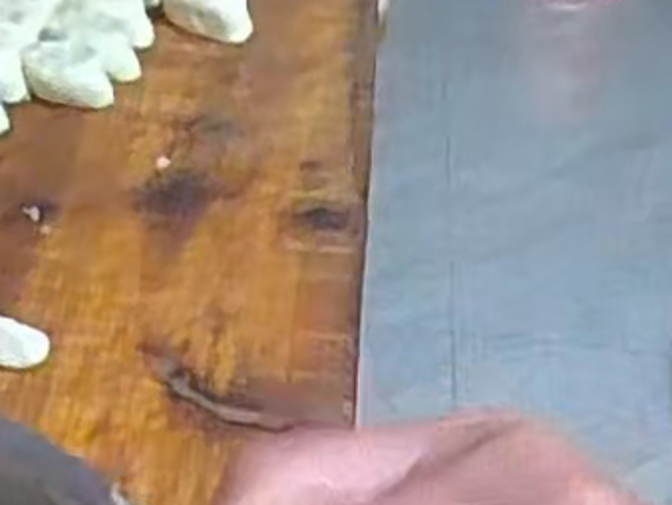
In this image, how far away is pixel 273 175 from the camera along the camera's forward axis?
23.12 inches

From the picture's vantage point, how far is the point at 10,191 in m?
0.552

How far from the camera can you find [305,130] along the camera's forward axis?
62.0 centimetres

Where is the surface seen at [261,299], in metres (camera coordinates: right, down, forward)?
(-0.030, 0.019, 0.508)

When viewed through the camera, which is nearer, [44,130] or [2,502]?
[2,502]

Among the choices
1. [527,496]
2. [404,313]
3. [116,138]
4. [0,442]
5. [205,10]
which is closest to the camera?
[527,496]

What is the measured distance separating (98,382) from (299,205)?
0.471 feet

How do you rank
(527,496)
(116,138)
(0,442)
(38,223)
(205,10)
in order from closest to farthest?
1. (527,496)
2. (0,442)
3. (38,223)
4. (116,138)
5. (205,10)

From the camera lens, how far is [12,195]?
548 millimetres

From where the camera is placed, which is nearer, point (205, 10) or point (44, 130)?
point (44, 130)

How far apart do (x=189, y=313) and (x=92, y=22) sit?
0.675 feet

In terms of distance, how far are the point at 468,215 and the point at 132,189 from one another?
1.458m

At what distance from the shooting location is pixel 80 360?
471mm

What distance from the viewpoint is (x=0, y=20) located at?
64.4 cm

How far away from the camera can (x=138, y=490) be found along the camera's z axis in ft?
1.399

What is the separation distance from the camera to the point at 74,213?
0.545 metres

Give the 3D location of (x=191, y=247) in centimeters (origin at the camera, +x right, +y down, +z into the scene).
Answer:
(-6.1, -0.2, 53.6)

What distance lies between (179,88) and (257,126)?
0.169 feet

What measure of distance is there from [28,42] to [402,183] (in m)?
1.431

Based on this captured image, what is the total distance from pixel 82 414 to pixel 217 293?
85 millimetres

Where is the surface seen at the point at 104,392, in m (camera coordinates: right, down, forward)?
(-0.084, 0.051, 0.459)

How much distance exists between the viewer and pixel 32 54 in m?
0.624
